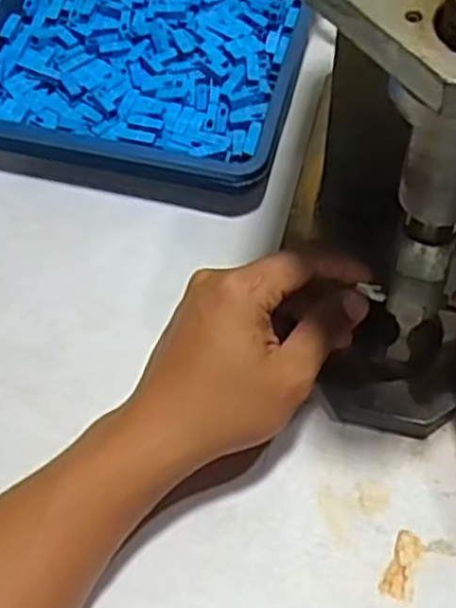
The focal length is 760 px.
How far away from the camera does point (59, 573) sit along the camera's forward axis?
1.066ft

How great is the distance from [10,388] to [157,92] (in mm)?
235

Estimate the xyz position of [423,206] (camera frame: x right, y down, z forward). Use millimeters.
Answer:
(81, -40, 316)

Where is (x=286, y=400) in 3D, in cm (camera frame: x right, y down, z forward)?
(2.8, 4.6, 36.3)

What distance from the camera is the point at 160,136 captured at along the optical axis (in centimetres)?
50.6

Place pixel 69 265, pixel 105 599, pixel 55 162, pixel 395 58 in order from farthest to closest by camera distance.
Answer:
pixel 55 162 → pixel 69 265 → pixel 105 599 → pixel 395 58

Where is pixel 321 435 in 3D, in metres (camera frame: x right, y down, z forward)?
(0.051, 0.072, 0.414)

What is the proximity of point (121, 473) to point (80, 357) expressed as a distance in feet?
0.40

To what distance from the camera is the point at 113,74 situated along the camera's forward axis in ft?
1.79

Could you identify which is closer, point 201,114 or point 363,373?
point 363,373

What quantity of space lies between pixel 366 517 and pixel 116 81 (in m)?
0.34

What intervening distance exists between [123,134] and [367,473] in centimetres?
27.3

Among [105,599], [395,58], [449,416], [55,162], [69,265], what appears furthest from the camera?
[55,162]

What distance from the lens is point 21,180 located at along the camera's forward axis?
0.52m

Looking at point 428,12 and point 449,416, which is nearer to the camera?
point 428,12

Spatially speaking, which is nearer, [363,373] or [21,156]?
[363,373]

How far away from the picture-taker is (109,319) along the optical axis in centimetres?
45.7

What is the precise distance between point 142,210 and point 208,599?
25.2 cm

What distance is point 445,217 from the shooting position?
0.32 meters

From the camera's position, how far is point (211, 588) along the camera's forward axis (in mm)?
368

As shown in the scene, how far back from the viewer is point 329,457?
406 mm

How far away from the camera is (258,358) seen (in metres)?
0.36

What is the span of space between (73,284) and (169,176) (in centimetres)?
10.0
